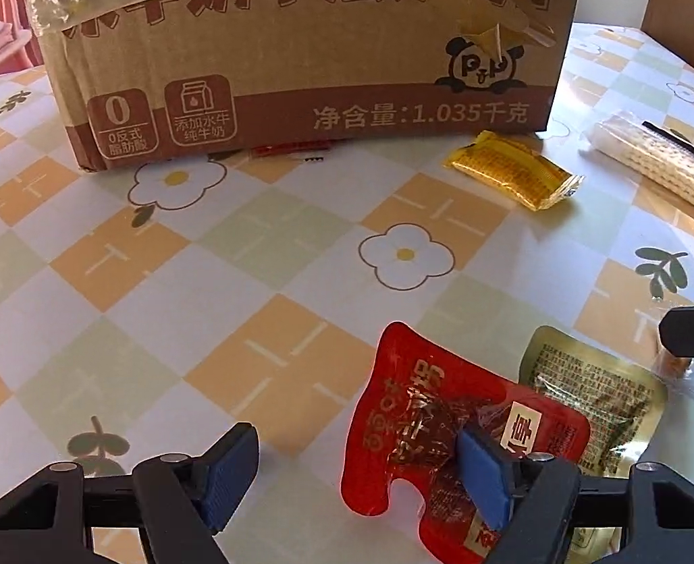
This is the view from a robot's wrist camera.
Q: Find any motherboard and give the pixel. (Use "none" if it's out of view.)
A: none
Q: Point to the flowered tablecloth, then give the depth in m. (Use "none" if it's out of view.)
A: <163, 299>, 0.21 m
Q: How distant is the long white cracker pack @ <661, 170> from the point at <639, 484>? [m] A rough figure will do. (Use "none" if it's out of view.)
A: About 0.25 m apart.
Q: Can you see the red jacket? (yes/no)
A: No
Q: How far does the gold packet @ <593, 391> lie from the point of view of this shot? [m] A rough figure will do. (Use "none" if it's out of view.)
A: It's 0.16 m away.
